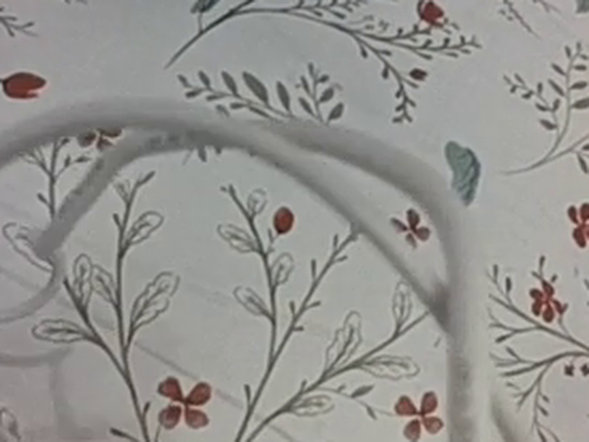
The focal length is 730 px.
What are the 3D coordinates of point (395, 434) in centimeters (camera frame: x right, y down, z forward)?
(2.6, 5.7, 18.5)

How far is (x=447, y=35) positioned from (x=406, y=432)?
0.458ft

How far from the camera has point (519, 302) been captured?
0.213 meters

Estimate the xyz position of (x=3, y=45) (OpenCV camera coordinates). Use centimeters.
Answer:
(-8.4, -4.8, 19.4)

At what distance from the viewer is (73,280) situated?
0.577ft

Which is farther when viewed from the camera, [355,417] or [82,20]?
[82,20]

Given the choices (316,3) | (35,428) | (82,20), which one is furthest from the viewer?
(316,3)

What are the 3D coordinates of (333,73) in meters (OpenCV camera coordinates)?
(0.012, -0.046, 0.226)

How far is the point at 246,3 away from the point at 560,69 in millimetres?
123

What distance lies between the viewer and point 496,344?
0.205 m

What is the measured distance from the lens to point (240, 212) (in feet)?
0.648

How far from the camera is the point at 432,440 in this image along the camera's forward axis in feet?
0.616

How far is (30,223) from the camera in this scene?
178 mm

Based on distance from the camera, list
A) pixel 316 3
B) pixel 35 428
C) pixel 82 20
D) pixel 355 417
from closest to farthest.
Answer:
1. pixel 35 428
2. pixel 355 417
3. pixel 82 20
4. pixel 316 3

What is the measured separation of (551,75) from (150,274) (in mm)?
168

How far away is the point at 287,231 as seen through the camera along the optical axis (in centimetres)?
19.9

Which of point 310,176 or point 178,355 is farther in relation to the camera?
point 310,176

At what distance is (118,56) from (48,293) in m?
0.074

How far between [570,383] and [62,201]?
155mm

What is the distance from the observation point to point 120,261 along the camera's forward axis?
18.2 cm

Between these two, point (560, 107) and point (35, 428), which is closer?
point (35, 428)

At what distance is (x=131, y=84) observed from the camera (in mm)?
203

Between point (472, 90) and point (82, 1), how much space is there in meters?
0.133
